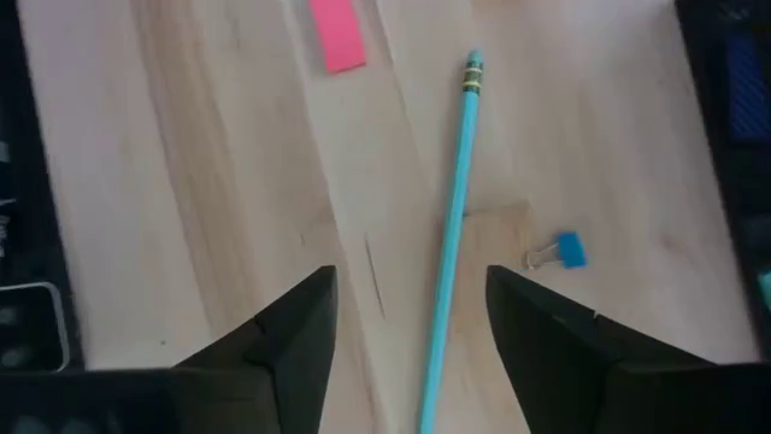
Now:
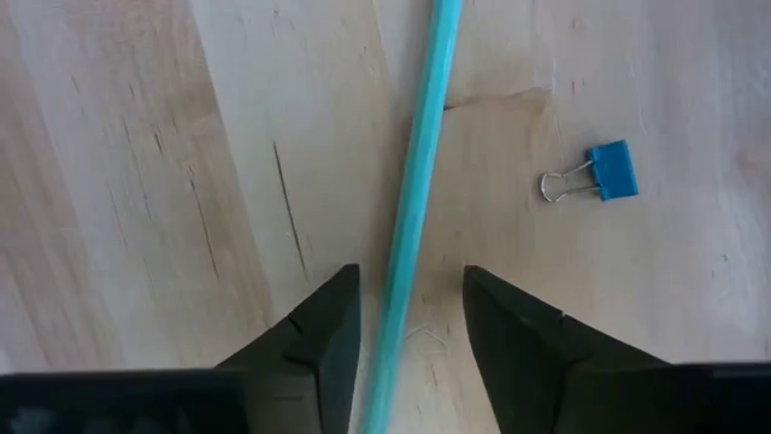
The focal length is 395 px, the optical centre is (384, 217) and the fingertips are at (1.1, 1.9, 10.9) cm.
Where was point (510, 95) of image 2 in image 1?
[504, 206]
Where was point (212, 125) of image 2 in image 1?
[332, 226]
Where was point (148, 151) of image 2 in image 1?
[298, 246]
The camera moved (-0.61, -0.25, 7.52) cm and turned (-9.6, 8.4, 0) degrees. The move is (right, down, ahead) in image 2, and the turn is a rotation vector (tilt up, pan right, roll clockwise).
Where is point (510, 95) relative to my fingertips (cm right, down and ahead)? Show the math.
In image 1: (504, 206)
Lens distortion: small
Without the rotation = (504, 206) rotated by (9.6, -8.4, 0) degrees = (445, 140)
Disparity in x = 445 - 510 = -65 px
Pixels from centre = 445 - 384 = 61 px
Depth = (focal length * move right - pixels from centre * move ahead) / disparity = (395 * (-0.61) - 61 * 7.52) / (-65) = (-240.95 - 458.72) / (-65) = -699.67 / (-65) = 10.8 cm
Right of the camera = (x - centre x) * depth / focal length = (510 - 384) * 10.8 / 395 = 3.4 cm
Down from the camera = (y - centre y) * depth / focal length = (95 - 217) * 10.8 / 395 = -3.3 cm
From the fingertips = (right, down, depth) - fingertips = (3.4, -3.3, 10.8) - (1.1, 1.9, 10.9) = (2.3, -5.2, -0.1) cm
Between the fingers? no
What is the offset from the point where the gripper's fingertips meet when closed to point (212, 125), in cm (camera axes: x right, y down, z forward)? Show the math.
In image 1: (332, 226)
Lens distortion: small
Without the rotation = (332, 226) rotated by (9.6, -8.4, 0) degrees = (270, 159)
Disparity in x = 270 - 212 = 58 px
Pixels from centre = 270 - 384 = -114 px
Depth = (focal length * move right - pixels from centre * move ahead) / disparity = (395 * (-0.61) - (-114) * 7.52) / 58 = (-240.95 - (-857.28)) / 58 = 616.33 / 58 = 10.6 cm
Right of the camera = (x - centre x) * depth / focal length = (212 - 384) * 10.6 / 395 = -4.6 cm
Down from the camera = (y - centre y) * depth / focal length = (125 - 217) * 10.6 / 395 = -2.5 cm
From the fingertips = (right, down, depth) - fingertips = (-4.6, -2.5, 10.6) - (1.1, 1.9, 10.9) = (-5.7, -4.4, -0.3) cm
Between the fingers? no
